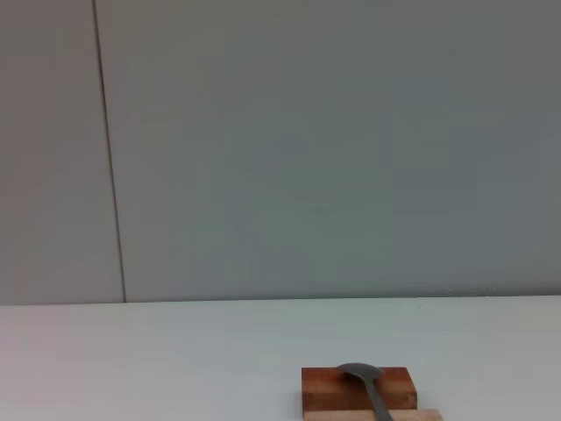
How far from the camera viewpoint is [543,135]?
0.456 meters

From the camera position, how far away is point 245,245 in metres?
0.487

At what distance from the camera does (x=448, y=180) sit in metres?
0.467

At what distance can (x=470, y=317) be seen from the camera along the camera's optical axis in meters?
0.434

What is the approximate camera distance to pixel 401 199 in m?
0.473

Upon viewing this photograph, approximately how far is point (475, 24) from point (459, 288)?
0.229m

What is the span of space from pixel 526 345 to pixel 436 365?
75mm

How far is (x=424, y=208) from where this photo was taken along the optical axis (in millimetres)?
474

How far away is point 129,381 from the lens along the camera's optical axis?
1.159ft

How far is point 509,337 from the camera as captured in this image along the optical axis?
396 millimetres

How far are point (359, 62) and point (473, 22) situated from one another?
0.095 metres

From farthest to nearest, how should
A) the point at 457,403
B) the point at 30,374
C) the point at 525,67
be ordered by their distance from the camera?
the point at 525,67
the point at 30,374
the point at 457,403

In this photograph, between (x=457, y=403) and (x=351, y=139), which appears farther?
(x=351, y=139)

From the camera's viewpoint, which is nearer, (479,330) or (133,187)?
(479,330)

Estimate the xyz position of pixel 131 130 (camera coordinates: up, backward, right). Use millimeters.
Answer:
(71, -462, -124)

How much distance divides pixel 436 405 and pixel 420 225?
0.651ft

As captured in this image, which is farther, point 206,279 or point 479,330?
point 206,279

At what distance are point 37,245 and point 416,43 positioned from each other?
37.5 centimetres

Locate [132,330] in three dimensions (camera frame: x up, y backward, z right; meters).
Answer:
(-0.096, -0.439, -0.116)

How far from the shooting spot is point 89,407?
1.068ft

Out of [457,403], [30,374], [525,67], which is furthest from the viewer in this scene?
[525,67]

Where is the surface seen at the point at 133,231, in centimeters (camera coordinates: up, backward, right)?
(-1.7, -48.5, -12.8)

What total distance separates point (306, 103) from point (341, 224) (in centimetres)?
11.1
